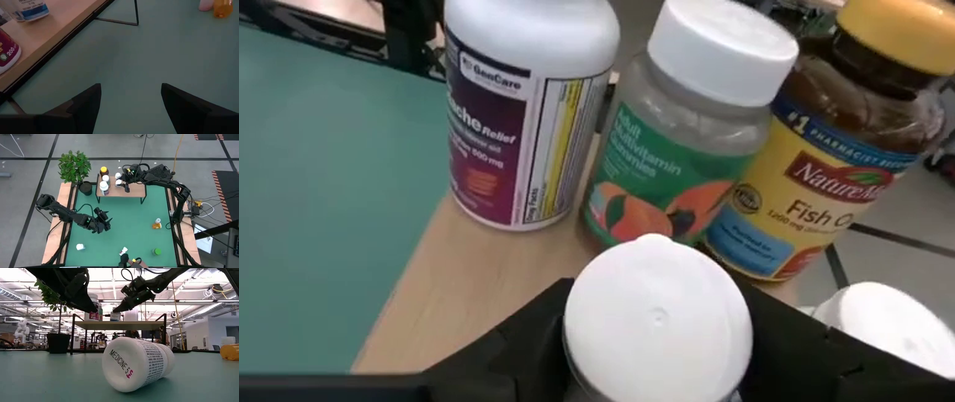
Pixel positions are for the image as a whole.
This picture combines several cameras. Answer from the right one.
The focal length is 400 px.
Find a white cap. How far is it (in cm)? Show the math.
Location: (725, 51)
Edge pixels: (658, 21), (784, 78)
Apparent span = √((784 - 658)² + (78 - 21)²) = 138 px
True span ≈ 4.6 cm
Distance = focal length × true span / apparent span = 400 × 4.6 / 138 = 13.3 cm
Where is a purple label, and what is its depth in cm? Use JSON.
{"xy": [522, 100], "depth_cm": 13.9}
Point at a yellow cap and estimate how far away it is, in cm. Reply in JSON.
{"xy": [912, 33], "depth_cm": 12.9}
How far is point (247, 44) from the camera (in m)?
0.45
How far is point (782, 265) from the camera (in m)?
0.19
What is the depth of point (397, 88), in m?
0.47
